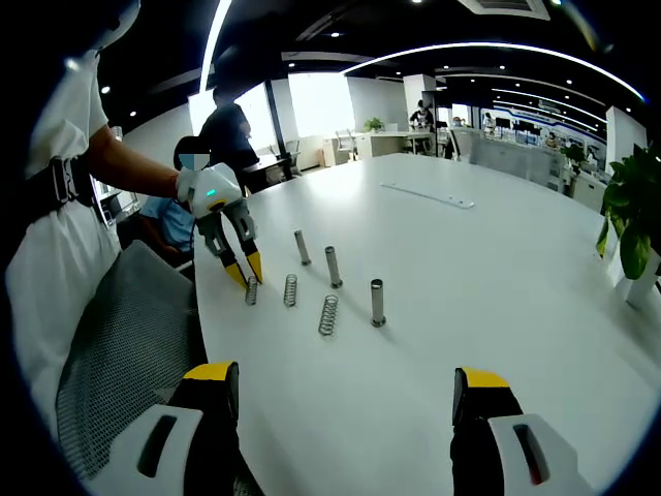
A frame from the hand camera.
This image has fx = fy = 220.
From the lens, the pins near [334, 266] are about 27.6 cm away.
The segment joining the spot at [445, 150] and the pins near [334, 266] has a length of 478.1 cm.
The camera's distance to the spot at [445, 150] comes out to 377.0 cm.
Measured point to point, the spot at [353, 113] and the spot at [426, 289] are 542.2 cm apart.
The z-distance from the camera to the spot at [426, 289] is 26.6 cm.
